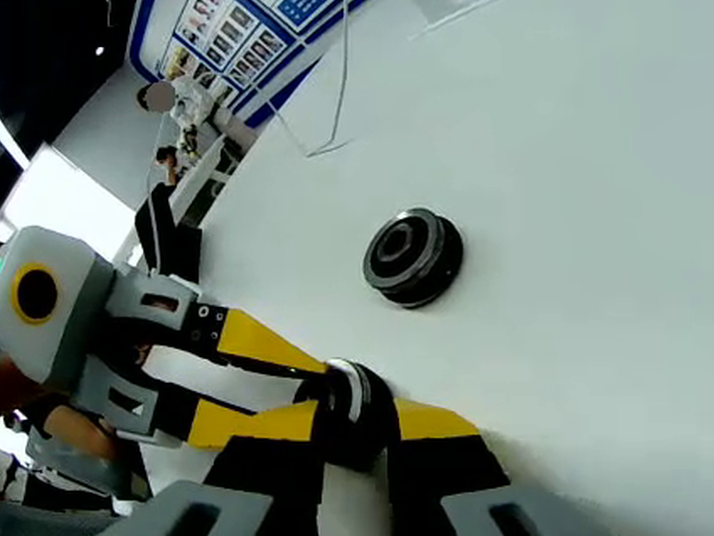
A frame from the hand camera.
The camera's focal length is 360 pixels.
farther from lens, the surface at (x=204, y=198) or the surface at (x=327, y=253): The surface at (x=204, y=198).
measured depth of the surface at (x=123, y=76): 3.20 m.
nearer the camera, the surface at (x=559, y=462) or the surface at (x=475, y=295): The surface at (x=559, y=462).
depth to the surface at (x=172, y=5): 2.21 m.
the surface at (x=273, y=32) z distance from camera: 2.29 m.
